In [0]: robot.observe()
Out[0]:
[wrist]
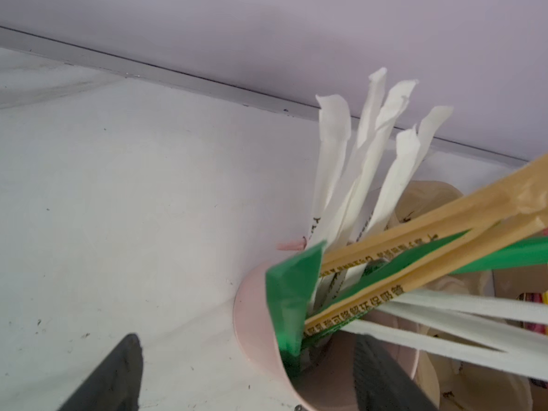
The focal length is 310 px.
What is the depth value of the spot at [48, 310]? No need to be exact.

Approx. 239 millimetres.

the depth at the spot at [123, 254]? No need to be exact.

Approx. 265 millimetres.

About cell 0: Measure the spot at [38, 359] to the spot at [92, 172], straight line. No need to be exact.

Approx. 141 millimetres.

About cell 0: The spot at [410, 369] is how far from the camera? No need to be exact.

Approx. 199 millimetres.

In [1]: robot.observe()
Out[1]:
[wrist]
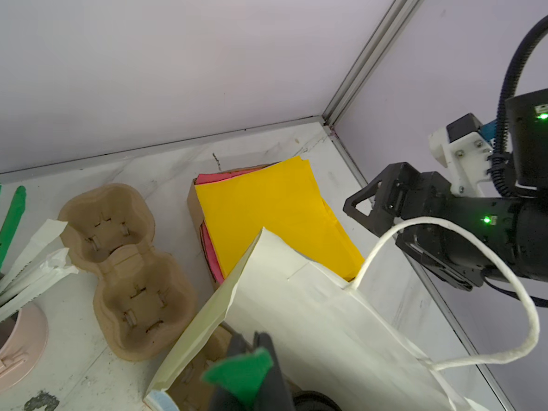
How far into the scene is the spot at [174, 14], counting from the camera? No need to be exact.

Approx. 365 millimetres.

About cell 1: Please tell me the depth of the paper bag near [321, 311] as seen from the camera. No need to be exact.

Approx. 260 millimetres.

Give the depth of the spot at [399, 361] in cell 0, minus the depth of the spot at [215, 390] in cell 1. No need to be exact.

130 millimetres.

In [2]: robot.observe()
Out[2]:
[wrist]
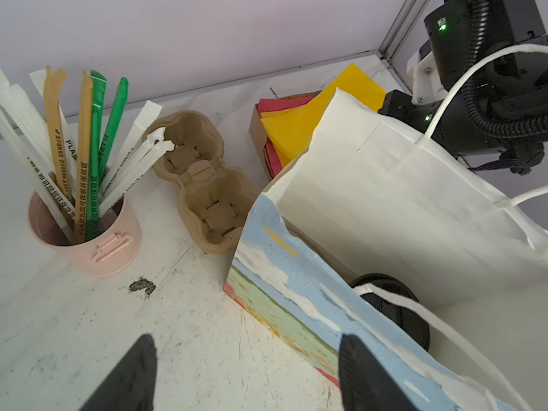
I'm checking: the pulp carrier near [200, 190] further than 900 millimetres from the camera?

No.

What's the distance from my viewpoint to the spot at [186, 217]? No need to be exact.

Approx. 391 millimetres.

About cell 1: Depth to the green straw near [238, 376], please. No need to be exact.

Approx. 77 millimetres.

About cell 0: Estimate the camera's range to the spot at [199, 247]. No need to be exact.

Approx. 287 millimetres.

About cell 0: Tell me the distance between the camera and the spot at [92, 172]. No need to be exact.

Approx. 271 millimetres.

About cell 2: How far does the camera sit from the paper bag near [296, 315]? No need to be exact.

Approx. 295 millimetres.

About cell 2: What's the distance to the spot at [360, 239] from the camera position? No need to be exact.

Approx. 359 millimetres.

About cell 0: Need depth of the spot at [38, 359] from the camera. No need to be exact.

Approx. 230 millimetres.

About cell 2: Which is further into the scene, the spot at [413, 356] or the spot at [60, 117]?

The spot at [60, 117].

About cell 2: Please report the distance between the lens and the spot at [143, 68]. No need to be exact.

Approx. 480 millimetres.

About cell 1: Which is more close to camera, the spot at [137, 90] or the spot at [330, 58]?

The spot at [137, 90].

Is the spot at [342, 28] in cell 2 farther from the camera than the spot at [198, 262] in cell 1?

Yes.

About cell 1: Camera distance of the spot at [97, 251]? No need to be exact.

Approx. 407 millimetres.

